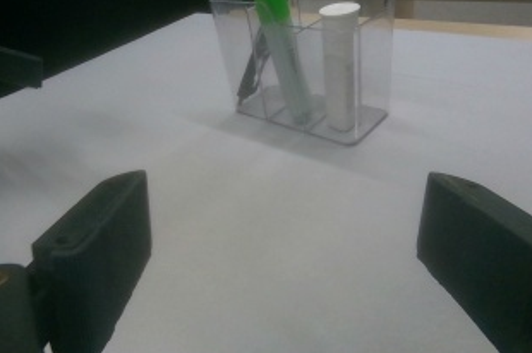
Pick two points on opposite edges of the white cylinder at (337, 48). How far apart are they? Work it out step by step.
True span ≈ 8.4 cm
Edges: (334, 127), (340, 4)
Span in the image = √((340 - 334)² + (127 - 4)²) = 123 px
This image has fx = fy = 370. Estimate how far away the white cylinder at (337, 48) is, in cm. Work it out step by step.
Distance from the camera = focal length · true span / span in the image = 370 · 8.4 / 123 = 25.3 cm
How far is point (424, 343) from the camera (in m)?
0.156
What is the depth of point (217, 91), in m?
0.395
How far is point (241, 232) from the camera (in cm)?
22.7
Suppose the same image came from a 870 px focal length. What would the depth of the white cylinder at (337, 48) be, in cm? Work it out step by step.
Distance from the camera = focal length · true span / span in the image = 870 · 8.4 / 123 = 59.4 cm
